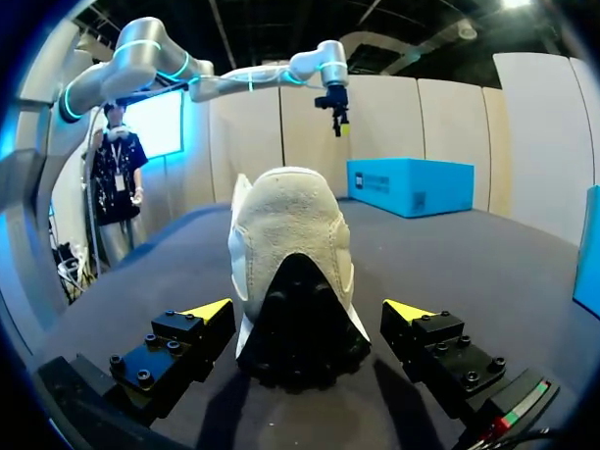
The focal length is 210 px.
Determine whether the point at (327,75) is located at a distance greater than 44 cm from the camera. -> Yes
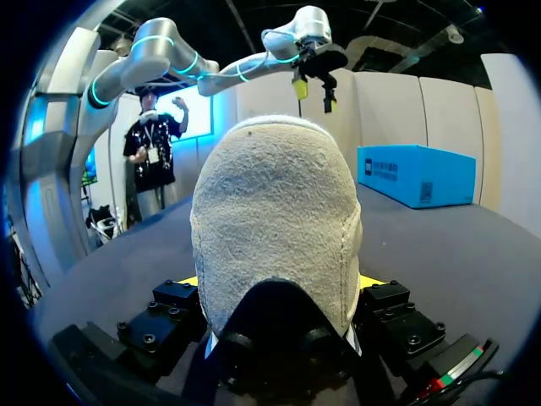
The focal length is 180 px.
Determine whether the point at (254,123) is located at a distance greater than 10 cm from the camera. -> No
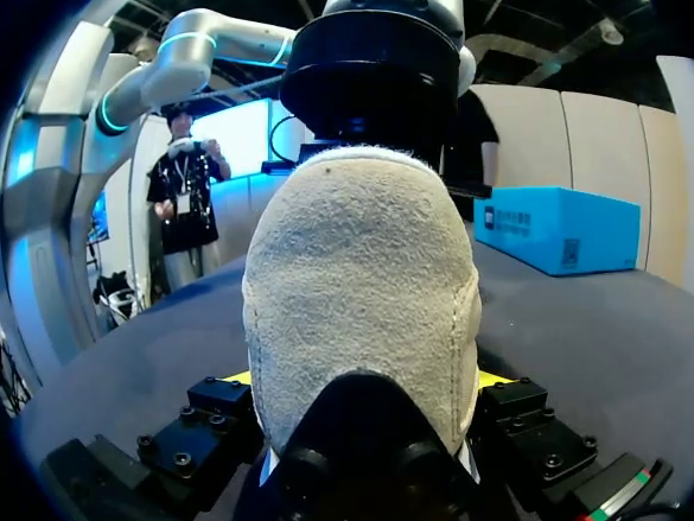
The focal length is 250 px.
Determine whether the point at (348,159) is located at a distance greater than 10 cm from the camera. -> No
